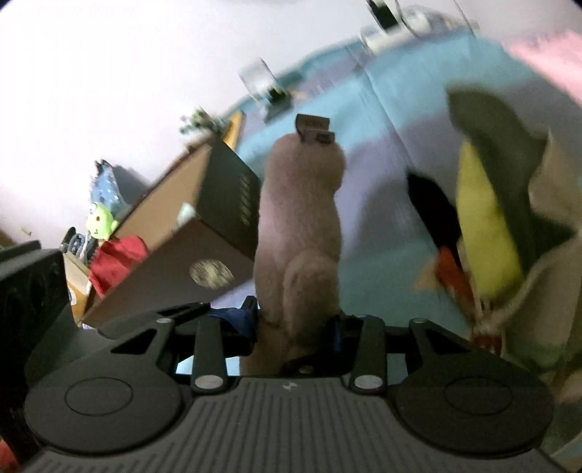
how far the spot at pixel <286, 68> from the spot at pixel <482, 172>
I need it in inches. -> 24.0
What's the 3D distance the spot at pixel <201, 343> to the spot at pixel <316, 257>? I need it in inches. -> 2.1
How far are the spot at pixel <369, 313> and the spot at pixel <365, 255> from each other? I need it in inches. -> 2.1
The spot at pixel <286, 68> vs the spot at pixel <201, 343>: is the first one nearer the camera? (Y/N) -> N
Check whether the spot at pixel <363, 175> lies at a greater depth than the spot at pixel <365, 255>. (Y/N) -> Y
